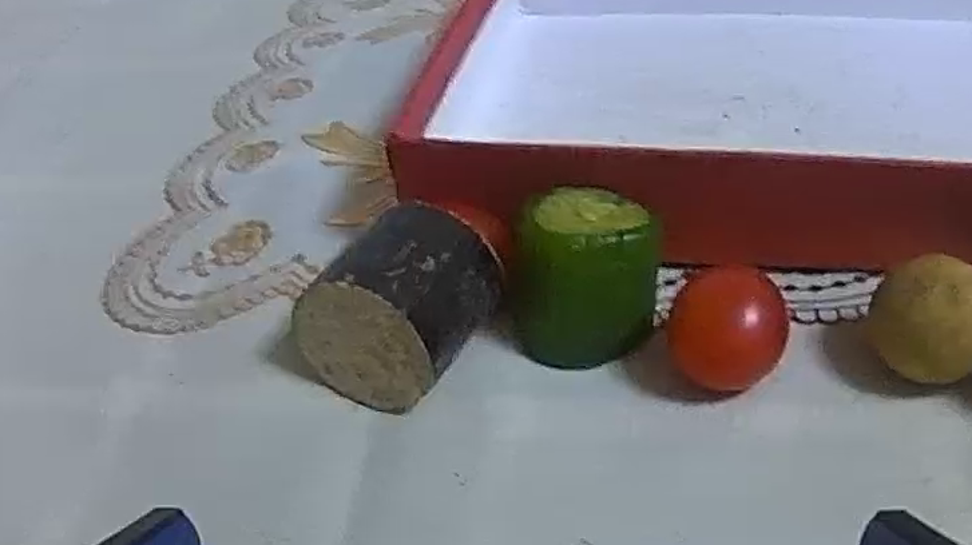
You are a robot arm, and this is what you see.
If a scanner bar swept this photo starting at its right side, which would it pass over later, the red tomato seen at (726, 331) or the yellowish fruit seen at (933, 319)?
The red tomato.
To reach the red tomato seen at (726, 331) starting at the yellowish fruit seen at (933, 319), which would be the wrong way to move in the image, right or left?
Right.
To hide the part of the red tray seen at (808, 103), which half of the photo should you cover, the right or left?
Right.
